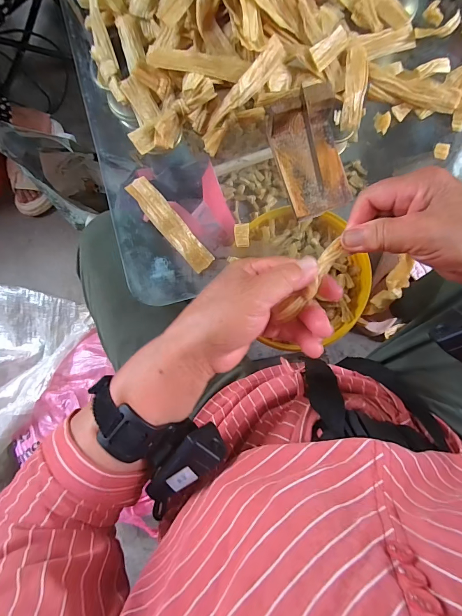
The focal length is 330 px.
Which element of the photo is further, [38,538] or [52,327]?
[52,327]

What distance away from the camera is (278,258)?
0.25 metres

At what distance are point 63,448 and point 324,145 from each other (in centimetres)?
36.4

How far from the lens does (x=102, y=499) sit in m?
0.24

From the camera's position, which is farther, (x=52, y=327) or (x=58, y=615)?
(x=52, y=327)

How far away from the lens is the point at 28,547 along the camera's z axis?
214 millimetres

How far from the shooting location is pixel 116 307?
1.292ft

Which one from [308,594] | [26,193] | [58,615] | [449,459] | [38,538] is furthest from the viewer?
[26,193]

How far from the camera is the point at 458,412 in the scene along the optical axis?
354mm

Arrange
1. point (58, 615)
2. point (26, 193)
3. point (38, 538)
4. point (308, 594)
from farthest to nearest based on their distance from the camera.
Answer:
point (26, 193) > point (38, 538) > point (58, 615) > point (308, 594)

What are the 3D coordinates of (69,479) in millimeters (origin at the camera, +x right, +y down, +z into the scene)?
(-114, 121, 230)

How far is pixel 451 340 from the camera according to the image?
0.25 meters

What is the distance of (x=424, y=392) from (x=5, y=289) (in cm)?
91.1

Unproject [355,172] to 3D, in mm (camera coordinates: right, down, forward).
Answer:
(294, -319, 770)

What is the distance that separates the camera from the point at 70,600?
0.618 feet

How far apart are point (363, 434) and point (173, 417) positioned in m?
0.15

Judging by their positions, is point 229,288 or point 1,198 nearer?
point 229,288

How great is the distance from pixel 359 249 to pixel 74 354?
679 millimetres

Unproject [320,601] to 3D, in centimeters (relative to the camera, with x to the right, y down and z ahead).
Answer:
(3.9, 12.6, 14.0)

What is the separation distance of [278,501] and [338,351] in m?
0.64

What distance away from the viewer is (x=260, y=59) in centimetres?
33.2

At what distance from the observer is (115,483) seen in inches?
9.50

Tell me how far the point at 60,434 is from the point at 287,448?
6.81 inches
